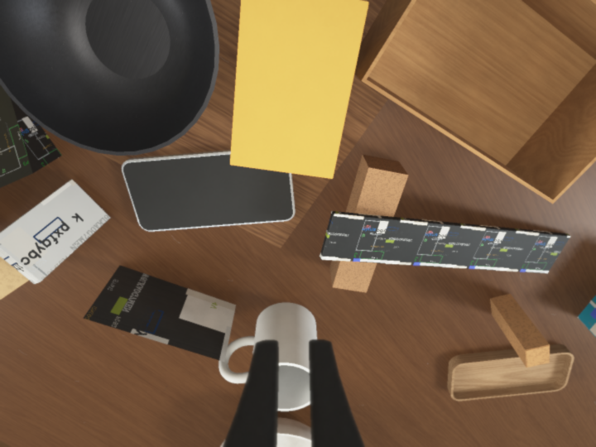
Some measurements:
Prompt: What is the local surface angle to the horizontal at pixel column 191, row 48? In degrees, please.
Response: 40°.

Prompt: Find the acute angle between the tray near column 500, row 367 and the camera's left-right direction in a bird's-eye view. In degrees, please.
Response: 8°.

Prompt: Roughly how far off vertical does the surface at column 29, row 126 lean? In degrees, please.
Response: 0°.

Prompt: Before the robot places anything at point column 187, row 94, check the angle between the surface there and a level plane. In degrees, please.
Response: 52°.

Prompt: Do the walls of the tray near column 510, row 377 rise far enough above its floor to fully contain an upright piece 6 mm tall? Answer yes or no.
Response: Yes.

